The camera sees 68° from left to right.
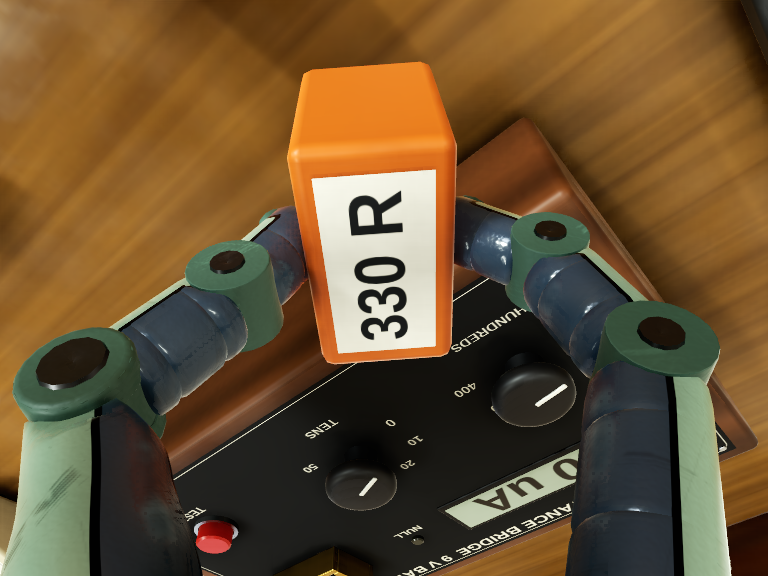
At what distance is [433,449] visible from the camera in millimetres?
265

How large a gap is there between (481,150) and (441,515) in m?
0.192

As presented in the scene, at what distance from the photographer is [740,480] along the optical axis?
1.375ft

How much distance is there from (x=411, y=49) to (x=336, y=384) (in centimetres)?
13.7

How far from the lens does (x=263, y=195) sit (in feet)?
0.844

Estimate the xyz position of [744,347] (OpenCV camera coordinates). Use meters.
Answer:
(0.210, 0.035, 0.330)

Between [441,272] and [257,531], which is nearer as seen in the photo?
[441,272]

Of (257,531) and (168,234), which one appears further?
(257,531)

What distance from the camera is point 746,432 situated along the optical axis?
266 mm

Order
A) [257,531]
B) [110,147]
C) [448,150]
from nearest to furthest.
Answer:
[448,150] → [110,147] → [257,531]

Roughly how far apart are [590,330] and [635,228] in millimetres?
234

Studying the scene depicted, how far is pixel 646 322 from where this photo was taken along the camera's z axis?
62mm

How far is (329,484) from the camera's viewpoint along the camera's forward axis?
0.247m

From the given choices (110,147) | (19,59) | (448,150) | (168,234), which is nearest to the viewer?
(448,150)

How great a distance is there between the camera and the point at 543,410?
217 millimetres

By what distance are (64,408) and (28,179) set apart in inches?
9.30

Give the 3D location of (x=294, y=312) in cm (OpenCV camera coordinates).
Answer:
(-4.2, 1.1, 26.4)

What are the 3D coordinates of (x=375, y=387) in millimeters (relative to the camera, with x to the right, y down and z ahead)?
(-4, 42, 237)

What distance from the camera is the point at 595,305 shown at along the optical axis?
67 mm

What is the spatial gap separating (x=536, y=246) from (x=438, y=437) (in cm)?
19.8

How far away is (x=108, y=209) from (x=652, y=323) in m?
0.255

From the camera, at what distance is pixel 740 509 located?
0.445m

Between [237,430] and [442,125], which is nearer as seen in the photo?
[442,125]
